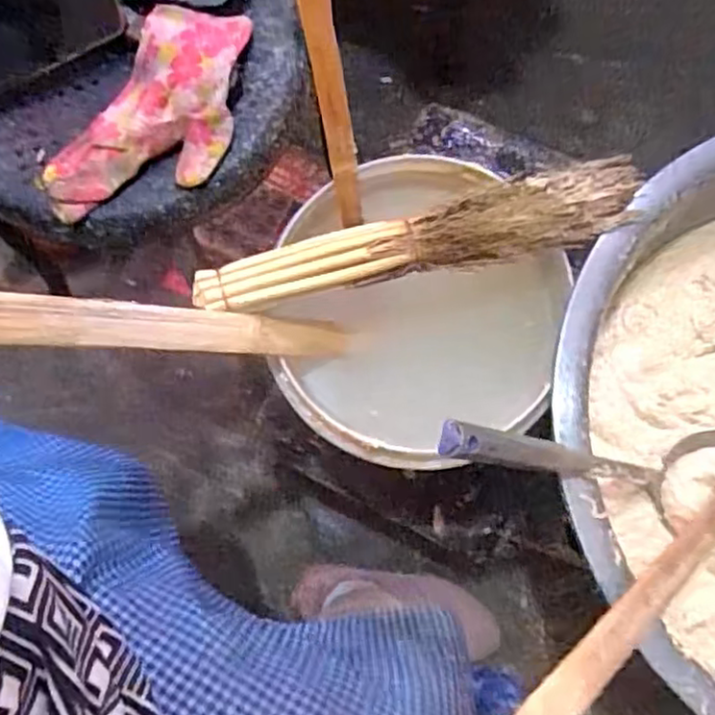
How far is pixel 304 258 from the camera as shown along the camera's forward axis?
515 millimetres

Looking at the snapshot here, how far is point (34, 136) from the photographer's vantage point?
496mm

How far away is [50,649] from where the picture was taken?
0.765 feet

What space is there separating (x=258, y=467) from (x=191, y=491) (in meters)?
0.091

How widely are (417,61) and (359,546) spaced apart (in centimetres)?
76.1

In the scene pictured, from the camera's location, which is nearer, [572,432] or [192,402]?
[572,432]

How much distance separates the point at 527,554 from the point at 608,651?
1.439 feet

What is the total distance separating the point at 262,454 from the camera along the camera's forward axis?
2.921 ft

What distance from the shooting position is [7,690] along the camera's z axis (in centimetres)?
21.6

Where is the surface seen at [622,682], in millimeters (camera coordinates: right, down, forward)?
(318, 391, 821)

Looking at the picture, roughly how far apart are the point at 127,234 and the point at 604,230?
36.9cm

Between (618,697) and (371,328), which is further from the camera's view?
(618,697)

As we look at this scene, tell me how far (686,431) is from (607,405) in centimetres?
7.2

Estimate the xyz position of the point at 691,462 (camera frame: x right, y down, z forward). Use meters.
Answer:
(0.292, 0.092, 0.597)

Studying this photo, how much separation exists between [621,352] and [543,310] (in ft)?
0.265

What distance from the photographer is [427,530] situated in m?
0.749

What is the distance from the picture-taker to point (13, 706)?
0.219 meters

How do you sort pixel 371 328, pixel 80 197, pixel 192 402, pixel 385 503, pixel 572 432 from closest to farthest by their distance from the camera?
1. pixel 80 197
2. pixel 572 432
3. pixel 371 328
4. pixel 385 503
5. pixel 192 402

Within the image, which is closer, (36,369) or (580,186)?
(580,186)

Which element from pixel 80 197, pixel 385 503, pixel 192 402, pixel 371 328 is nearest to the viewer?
pixel 80 197

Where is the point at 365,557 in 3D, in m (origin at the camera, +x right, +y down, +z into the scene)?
(0.010, 0.253, 0.862)

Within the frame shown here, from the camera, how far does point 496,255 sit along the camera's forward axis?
1.740ft

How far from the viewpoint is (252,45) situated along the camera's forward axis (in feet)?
1.654
